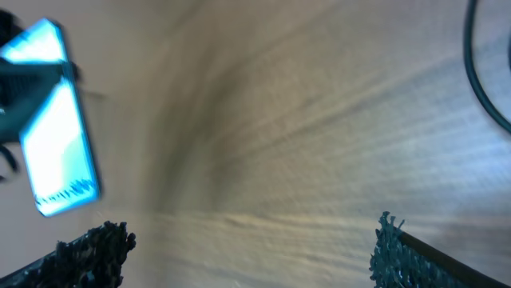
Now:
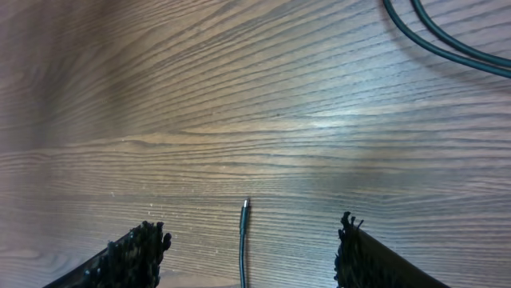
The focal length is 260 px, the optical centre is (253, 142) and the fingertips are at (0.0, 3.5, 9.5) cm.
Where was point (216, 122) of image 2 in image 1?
[298, 211]
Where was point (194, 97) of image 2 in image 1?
[278, 184]
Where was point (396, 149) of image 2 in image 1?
out of view
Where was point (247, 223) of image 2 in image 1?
out of view
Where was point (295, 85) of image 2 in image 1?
[377, 180]
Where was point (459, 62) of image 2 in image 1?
out of view
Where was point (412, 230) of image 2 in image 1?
out of view
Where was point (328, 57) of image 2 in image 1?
[414, 152]
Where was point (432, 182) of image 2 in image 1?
out of view
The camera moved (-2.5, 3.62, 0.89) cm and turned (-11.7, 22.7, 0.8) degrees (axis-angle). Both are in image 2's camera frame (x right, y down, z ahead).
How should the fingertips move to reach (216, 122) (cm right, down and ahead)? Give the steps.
Same point in image 1: (298, 211)
Lens distortion: small
Corrected for the turn = (298, 211) rotated by (11.7, -22.7, -0.8) degrees = (194, 156)
Disparity in y = 156 - 122 = 34 px
Pixels from centre = 156 - 142 = 14 px
Depth = (focal length * move down - pixels from centre * move ahead) / disparity = (260 * 3.62 - 14 * 0.89) / 34 = (941.2 - 12.46) / 34 = 928.74 / 34 = 27.3 cm
Right of the camera = (x - centre x) * depth / focal length = (216 - 253) * 27.3 / 260 = -3.9 cm
Down from the camera = (y - centre y) * depth / focal length = (122 - 142) * 27.3 / 260 = -2.1 cm
From the fingertips = (right, down, depth) - fingertips = (-3.9, -2.1, 27.3) - (0.0, 3.5, 9.5) = (-3.9, -5.6, 17.8) cm
Between the fingers? no
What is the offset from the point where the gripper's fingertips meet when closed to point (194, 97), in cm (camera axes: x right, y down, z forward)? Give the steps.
Same point in image 1: (278, 184)
Lens distortion: small
Corrected for the turn = (278, 184) rotated by (11.7, -22.7, -0.8) degrees = (173, 131)
Disparity in y = 131 - 97 = 34 px
Pixels from centre = 131 - 142 = -11 px
Depth = (focal length * move down - pixels from centre * move ahead) / disparity = (260 * 3.62 - (-11) * 0.89) / 34 = (941.2 - (-9.79)) / 34 = 950.99 / 34 = 28.0 cm
Right of the camera = (x - centre x) * depth / focal length = (194 - 253) * 28.0 / 260 = -6.4 cm
Down from the camera = (y - centre y) * depth / focal length = (97 - 142) * 28.0 / 260 = -4.8 cm
From the fingertips = (right, down, depth) - fingertips = (-6.4, -4.8, 28.0) - (0.0, 3.5, 9.5) = (-6.4, -8.3, 18.5) cm
Between the fingers? no
